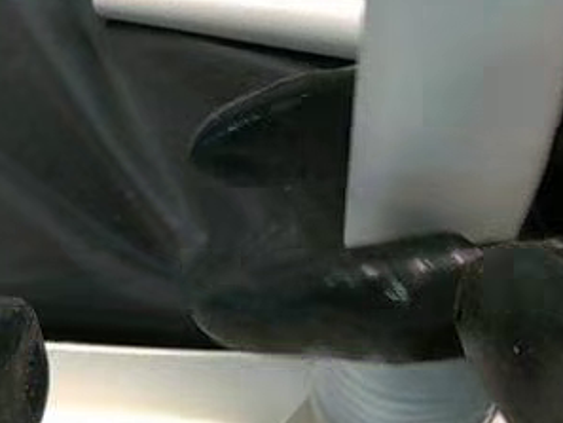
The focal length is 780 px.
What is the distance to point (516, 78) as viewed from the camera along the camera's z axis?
0.125 m

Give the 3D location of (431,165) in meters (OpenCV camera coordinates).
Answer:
(0.025, -0.008, 0.136)

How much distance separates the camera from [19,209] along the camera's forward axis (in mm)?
321

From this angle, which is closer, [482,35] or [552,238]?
[482,35]

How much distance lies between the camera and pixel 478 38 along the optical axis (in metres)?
0.120

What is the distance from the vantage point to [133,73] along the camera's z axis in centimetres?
41.5

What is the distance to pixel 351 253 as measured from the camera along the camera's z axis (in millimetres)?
140

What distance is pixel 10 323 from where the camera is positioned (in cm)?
9.0

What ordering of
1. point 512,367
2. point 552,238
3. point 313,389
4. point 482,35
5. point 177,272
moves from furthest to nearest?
point 177,272, point 313,389, point 552,238, point 482,35, point 512,367

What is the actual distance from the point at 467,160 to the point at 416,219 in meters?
0.015

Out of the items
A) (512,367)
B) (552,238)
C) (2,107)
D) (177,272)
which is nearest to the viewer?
(512,367)

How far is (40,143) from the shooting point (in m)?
0.362

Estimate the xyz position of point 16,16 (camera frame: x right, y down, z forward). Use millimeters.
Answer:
(-169, -125, 475)

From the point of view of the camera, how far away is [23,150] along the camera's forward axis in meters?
0.359

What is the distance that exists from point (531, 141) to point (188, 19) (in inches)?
13.17

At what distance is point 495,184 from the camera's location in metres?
0.139

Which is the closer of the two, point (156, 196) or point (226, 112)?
point (226, 112)

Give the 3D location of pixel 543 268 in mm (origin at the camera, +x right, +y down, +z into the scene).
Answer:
(30, 7, 94)

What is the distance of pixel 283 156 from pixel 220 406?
0.081m

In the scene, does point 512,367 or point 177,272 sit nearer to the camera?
point 512,367

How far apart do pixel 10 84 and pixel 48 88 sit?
0.025 meters

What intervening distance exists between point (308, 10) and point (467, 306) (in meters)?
0.322

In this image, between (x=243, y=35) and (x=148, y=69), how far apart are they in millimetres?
55
